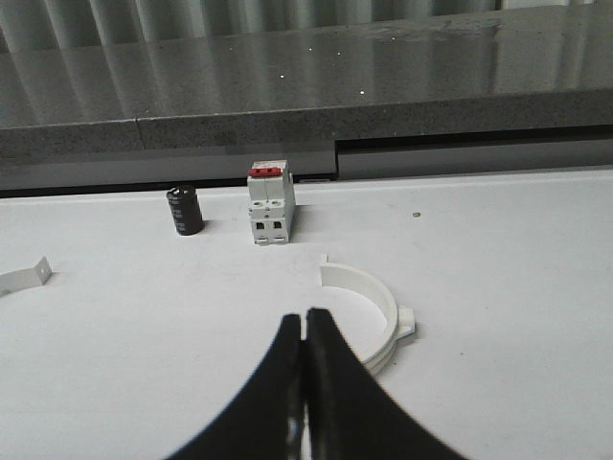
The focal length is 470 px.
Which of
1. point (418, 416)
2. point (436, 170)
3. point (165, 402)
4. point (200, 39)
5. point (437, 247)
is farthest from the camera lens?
point (200, 39)

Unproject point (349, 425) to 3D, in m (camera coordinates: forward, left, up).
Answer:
(0.068, -0.007, -0.030)

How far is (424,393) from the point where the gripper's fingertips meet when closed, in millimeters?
216

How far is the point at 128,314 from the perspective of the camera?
40.0 cm

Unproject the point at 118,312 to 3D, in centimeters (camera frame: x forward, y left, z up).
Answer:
(40.4, 15.8, -8.0)

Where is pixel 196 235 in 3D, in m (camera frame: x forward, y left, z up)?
(0.504, 0.114, -0.017)

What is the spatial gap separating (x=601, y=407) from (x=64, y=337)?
0.384m

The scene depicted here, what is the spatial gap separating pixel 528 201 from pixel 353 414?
0.482m

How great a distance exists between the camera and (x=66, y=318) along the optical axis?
1.326 feet

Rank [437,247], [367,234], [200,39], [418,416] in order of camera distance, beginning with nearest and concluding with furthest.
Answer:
1. [418,416]
2. [437,247]
3. [367,234]
4. [200,39]

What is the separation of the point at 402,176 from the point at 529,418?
343mm

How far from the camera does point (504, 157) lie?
1.813 ft

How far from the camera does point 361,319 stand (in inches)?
14.51

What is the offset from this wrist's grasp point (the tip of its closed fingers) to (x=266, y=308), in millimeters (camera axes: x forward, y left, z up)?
(274, 33, -42)

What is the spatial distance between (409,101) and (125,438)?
0.411 meters

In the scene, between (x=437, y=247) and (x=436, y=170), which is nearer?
(x=437, y=247)

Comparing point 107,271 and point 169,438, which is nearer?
point 169,438

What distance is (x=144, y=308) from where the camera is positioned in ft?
1.331

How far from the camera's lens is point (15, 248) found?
519 millimetres

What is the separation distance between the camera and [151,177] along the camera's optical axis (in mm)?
611

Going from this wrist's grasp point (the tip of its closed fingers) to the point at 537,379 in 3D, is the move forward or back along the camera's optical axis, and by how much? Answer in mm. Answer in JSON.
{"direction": "forward", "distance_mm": 188}

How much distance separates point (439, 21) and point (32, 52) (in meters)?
0.895

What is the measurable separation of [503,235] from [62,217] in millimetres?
494

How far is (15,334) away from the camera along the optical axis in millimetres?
392

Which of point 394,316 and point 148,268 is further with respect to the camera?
point 148,268

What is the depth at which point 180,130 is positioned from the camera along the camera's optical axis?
55.2 centimetres

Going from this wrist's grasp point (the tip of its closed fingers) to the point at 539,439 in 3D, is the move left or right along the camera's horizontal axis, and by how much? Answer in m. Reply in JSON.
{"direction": "right", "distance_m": 0.130}
